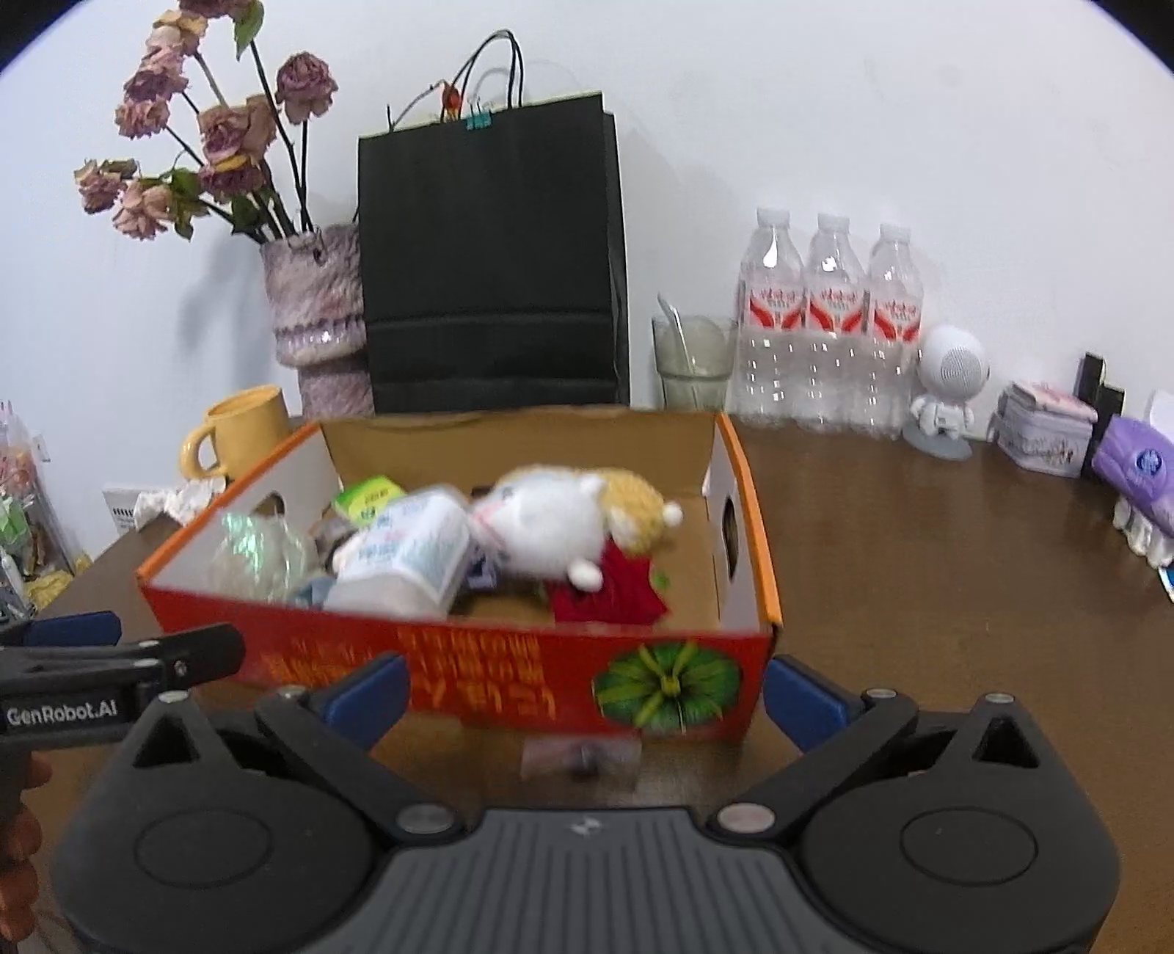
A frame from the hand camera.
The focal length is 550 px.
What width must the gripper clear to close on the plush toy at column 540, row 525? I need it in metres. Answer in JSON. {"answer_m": 0.062}
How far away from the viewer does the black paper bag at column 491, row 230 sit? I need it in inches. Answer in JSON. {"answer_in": 17.0}
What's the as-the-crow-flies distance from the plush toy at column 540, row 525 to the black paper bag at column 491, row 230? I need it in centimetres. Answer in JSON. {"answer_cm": 33.8}
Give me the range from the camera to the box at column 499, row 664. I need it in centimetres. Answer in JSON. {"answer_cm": 21.2}
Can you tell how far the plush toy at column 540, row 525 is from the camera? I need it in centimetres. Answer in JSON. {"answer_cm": 23.6}
